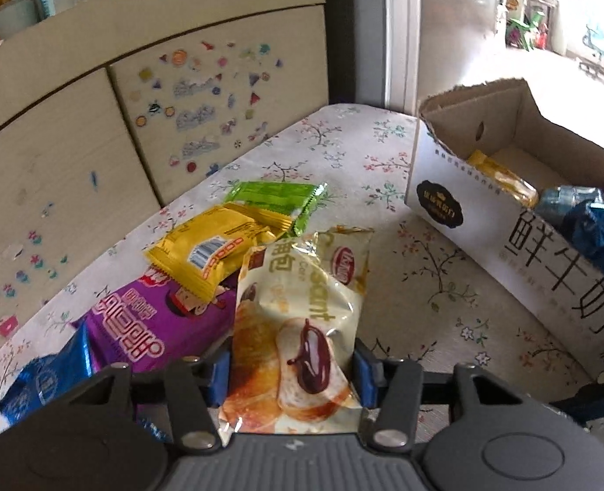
In camera coordinates, the spot at 405,354 has a depth of 6.7 inches.
From where the picture was taken, the croissant bag @ 298,324 is about 4.7 inches away.
Between the spot at 230,162 and the spot at 75,195, the one that lies farther from the camera is the spot at 230,162.
